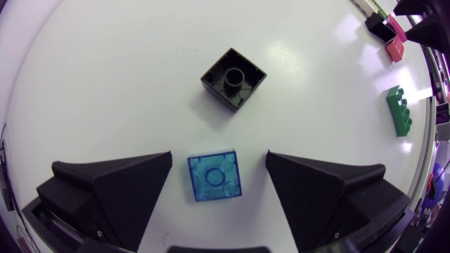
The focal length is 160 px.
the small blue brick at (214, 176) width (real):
1.2 inches
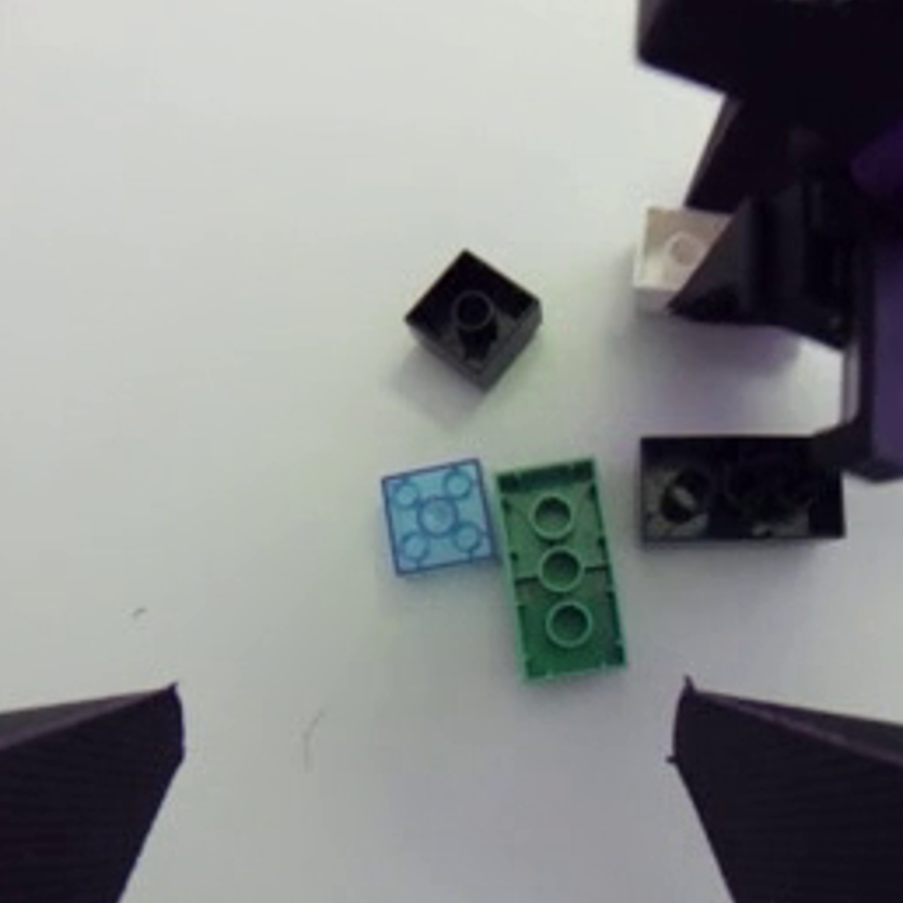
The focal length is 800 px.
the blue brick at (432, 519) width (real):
1.2 inches
